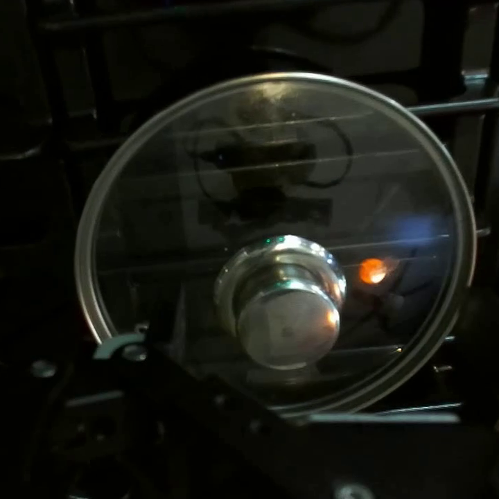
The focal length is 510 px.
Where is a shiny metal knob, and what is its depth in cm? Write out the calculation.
Position in the image: (278, 292)
Opposite edges: (239, 250), (330, 348)
Apparent span = sqrt((330 - 239)**2 + (348 - 250)**2) = 134 px
Real span ~ 5.8 cm
Distance = focal length * real span / apparent span = 510 * 5.8 / 134 = 22.1 cm
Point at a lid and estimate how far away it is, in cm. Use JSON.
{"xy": [272, 174], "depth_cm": 24.0}
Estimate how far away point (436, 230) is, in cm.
24.8
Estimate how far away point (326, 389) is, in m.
0.285
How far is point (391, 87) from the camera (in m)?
0.267
